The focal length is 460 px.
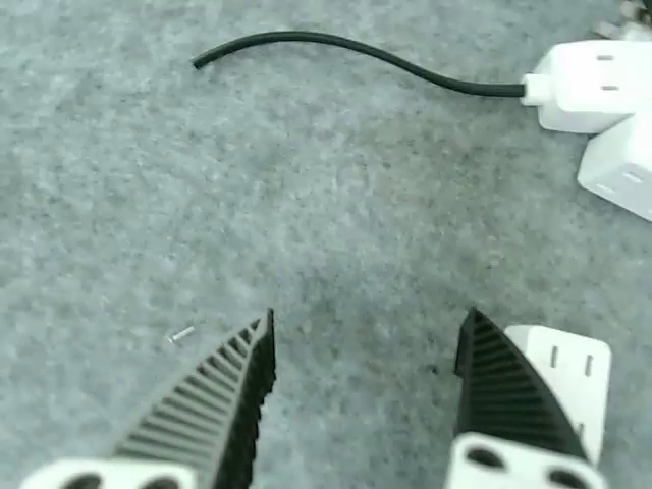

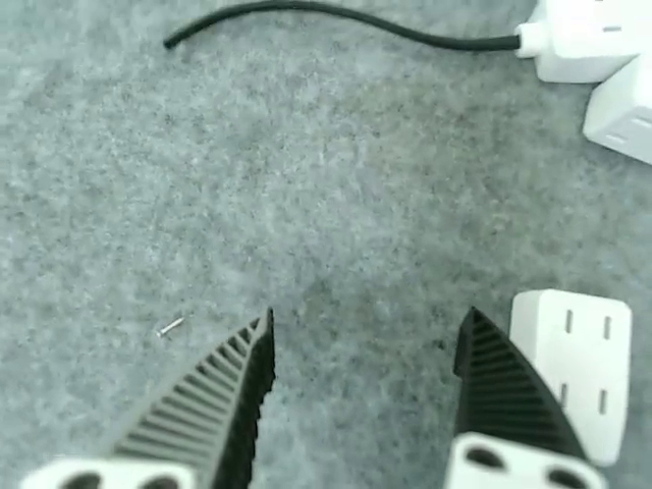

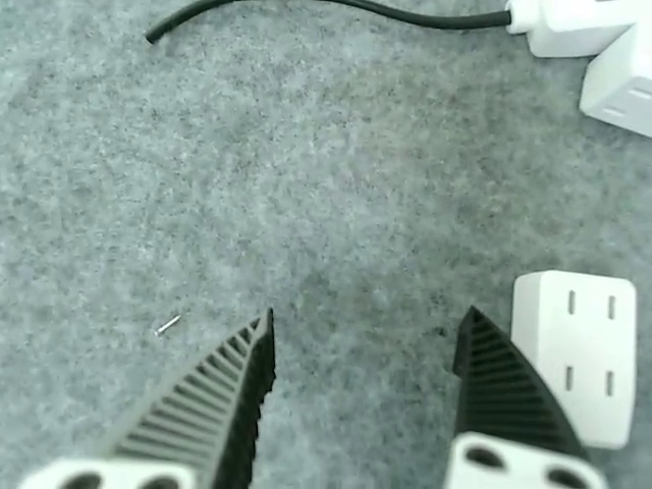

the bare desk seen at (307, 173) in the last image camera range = 15.9 cm.
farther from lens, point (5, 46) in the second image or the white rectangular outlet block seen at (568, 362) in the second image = Point (5, 46) in the second image.
